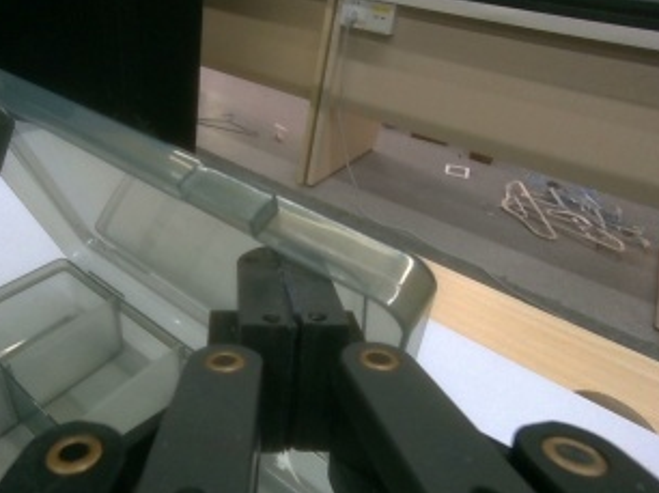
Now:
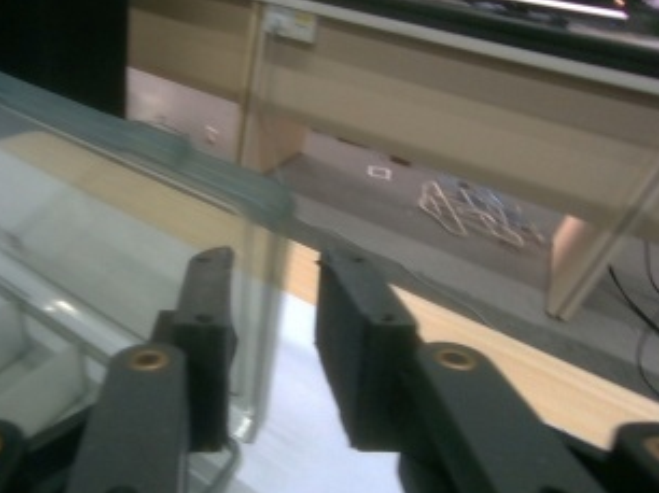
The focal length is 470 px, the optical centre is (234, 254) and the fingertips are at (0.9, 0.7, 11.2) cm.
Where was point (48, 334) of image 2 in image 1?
[142, 334]
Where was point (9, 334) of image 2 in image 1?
[105, 332]
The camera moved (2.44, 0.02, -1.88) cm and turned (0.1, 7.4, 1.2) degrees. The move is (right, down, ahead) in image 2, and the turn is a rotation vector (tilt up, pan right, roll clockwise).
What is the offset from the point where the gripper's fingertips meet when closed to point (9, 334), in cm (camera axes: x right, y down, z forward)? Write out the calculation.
In image 1: (105, 332)
Lens distortion: small
Without the rotation = (105, 332) rotated by (-0.1, -7.4, -1.2) degrees = (39, 340)
Shift in x = 39 − 9 = 30 px
Pixels from centre = 39 − 234 = -195 px
Depth = (focal length × move right − pixels from centre × move ahead) ÷ shift = (470 × 2.44 − (-195) × (-1.88)) ÷ 30 = (1146.8 − 366.6) ÷ 30 = 780.2 ÷ 30 = 26.0 cm
Right of the camera = (x − centre x) × depth ÷ focal length = (9 − 234) × 26.0 ÷ 470 = -12.4 cm
Down from the camera = (y − centre y) × depth ÷ focal length = (334 − 254) × 26.0 ÷ 470 = 4.4 cm
From the fingertips = (right, down, depth) − fingertips = (-12.4, 4.4, 26.0) − (0.9, 0.7, 11.2) = (-13.3, 3.7, 14.8) cm
Between the fingers? no
